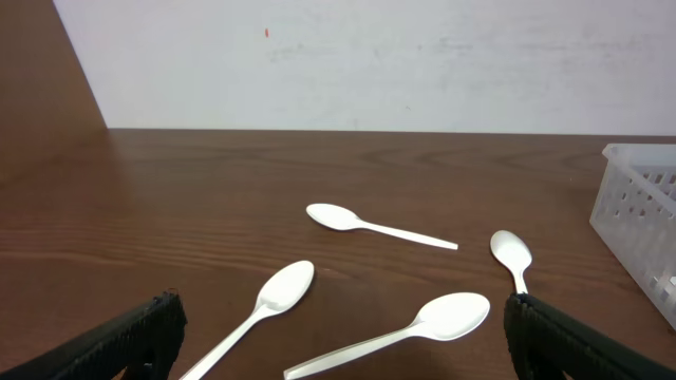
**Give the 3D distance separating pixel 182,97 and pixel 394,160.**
Best guess: 400 millimeters.

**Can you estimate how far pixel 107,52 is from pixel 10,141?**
Somewhere around 206 millimeters.

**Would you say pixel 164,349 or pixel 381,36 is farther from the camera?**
Pixel 381,36, it's more distant.

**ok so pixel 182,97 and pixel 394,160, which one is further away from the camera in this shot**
Pixel 182,97 is farther.

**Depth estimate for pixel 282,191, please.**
The depth is 457 millimeters.

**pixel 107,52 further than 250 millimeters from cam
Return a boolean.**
true

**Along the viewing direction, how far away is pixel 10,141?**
Pixel 10,141 sits about 507 millimeters away.

